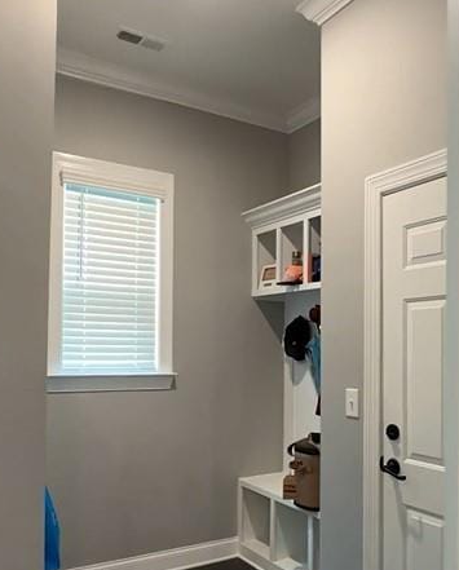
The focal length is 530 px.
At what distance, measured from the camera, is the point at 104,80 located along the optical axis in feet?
11.3

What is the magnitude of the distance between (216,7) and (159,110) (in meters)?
0.98

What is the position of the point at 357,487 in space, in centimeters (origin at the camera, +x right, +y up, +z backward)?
(59, -94, -239)

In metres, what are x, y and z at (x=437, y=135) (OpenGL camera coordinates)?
(0.84, 0.60, -2.13)

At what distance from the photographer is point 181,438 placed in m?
3.52

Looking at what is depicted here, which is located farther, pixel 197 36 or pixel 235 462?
pixel 235 462

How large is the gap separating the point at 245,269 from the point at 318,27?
164 cm

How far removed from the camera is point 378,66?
243cm

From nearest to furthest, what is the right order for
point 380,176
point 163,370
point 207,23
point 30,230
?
1. point 30,230
2. point 380,176
3. point 207,23
4. point 163,370

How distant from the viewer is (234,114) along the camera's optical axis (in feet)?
12.8

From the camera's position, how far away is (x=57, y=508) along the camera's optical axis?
3102mm

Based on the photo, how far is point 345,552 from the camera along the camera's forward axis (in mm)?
2419

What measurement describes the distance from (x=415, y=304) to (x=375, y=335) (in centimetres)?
25

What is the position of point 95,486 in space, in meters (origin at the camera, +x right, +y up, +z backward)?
(-0.81, -1.23, -3.22)

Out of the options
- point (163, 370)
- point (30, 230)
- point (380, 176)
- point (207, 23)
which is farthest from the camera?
point (163, 370)

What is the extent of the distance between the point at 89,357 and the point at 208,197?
137 cm

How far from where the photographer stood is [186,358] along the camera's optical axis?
11.8ft

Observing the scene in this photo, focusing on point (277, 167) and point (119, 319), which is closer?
point (119, 319)

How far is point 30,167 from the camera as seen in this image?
1682mm

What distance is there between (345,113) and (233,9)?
2.70 ft

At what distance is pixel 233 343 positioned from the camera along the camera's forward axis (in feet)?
12.4

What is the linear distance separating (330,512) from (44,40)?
231 cm

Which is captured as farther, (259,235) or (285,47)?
(259,235)
